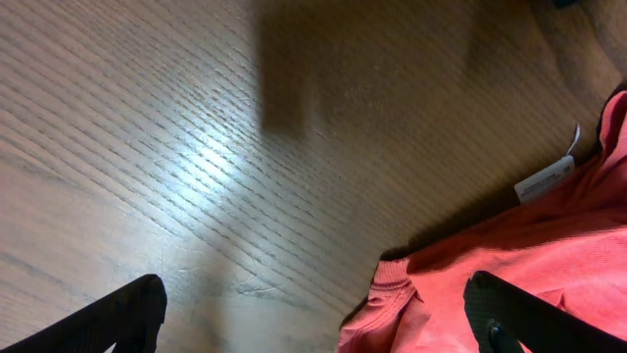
Should the camera pan right to bring the cloth at (552, 245) to the centre of the shot?
Answer:
yes
Which side of centre would the cloth at (552, 245) appear on in a copy of this photo wrongly mirrored left-to-right once, right or left?
Answer:
left
